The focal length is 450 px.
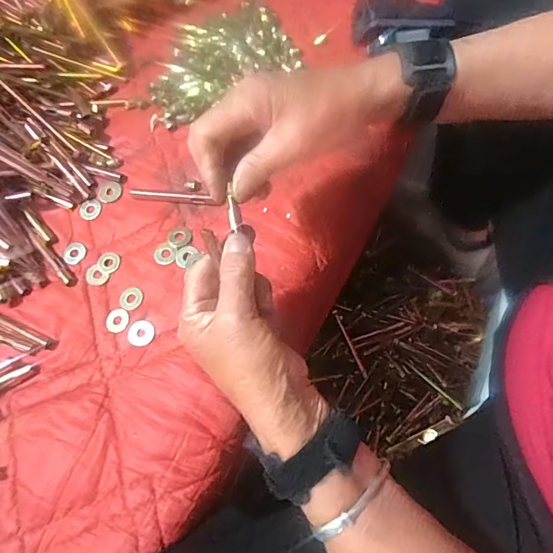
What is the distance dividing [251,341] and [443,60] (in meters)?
0.22

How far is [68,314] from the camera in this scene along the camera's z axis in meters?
0.40

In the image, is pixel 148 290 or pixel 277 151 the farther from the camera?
pixel 148 290

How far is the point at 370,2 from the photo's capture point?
30.9 centimetres

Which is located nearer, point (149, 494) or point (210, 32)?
point (149, 494)

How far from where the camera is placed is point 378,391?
2.155ft

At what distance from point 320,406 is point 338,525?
6.9 cm

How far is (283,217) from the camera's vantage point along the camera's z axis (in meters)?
0.41

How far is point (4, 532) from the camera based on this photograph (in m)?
0.34

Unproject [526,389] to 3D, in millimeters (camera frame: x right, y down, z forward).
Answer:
(193, 87, 343)

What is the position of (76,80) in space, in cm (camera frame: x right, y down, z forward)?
(-22.0, -21.6, 49.1)

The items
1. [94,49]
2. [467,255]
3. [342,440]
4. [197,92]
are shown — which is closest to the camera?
[342,440]

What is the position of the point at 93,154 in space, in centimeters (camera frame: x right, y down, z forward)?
(-18.7, -12.4, 45.4)

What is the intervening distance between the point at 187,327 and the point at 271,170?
120 millimetres

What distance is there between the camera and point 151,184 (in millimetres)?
443

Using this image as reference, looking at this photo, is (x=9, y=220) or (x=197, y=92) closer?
(x=9, y=220)

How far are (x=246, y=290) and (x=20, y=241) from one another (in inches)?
10.17

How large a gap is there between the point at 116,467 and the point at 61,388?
0.08 m

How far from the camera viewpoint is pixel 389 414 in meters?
0.67

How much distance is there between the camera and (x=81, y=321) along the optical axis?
399 millimetres

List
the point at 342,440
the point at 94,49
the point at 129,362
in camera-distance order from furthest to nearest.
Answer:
the point at 94,49, the point at 129,362, the point at 342,440

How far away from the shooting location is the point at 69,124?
18.20 inches

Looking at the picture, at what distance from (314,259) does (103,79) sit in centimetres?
32.1
